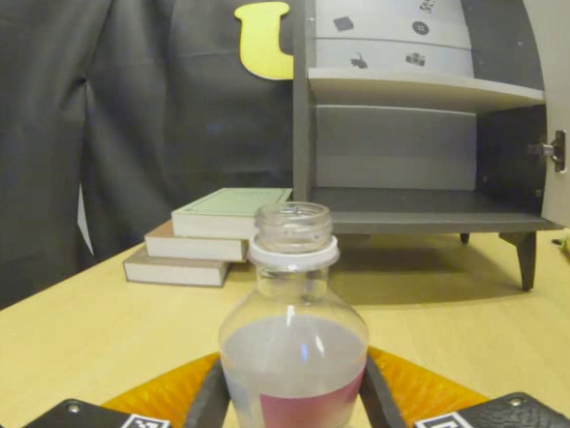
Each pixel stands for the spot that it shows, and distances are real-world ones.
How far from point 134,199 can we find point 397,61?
871mm

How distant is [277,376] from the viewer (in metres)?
0.098

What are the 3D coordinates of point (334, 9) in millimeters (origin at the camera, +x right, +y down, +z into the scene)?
(114, -552, 577)

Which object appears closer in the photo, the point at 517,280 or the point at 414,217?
the point at 414,217

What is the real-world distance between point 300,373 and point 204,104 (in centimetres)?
89.1

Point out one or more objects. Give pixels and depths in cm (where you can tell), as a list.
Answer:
- desk (548, 341)
- cabinet (413, 90): 39.4 cm

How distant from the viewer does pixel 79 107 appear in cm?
82.0

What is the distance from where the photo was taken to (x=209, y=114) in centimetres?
84.5

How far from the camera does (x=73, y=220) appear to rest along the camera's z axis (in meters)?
0.838

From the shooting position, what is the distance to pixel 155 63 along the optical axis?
32.87 inches

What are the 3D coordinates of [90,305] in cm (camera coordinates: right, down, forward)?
(-30.2, 16.5, 39.2)

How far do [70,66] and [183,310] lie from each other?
979 millimetres

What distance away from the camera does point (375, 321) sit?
379mm

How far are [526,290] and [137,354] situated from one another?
582 millimetres

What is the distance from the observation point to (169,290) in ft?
1.549

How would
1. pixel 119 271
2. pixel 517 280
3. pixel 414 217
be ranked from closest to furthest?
pixel 414 217, pixel 517 280, pixel 119 271

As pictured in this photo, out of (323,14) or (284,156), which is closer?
(323,14)

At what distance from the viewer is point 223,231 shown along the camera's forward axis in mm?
501
